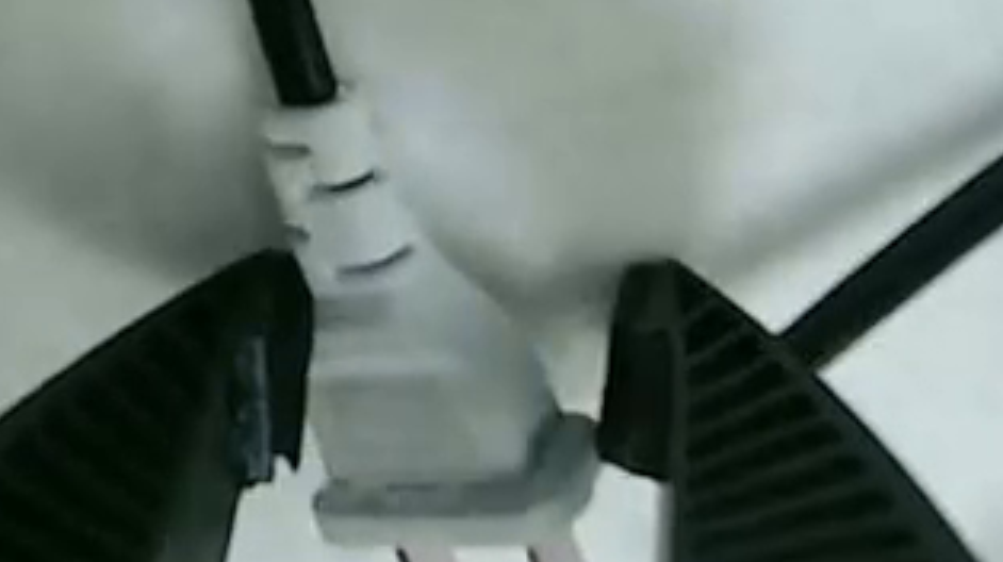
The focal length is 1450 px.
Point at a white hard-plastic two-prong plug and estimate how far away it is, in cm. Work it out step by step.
Location: (448, 445)
Endpoints: (312, 398), (540, 367)
Size in pixels = √((540 - 312)² + (398 - 367)²) = 230 px
True size ≈ 2.0 cm
Distance from the camera = focal length × true size / size in pixels = 1450 × 2.0 / 230 = 12.6 cm
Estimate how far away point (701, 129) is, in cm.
11.0
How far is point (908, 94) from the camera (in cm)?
10.7
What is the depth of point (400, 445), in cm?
12.3
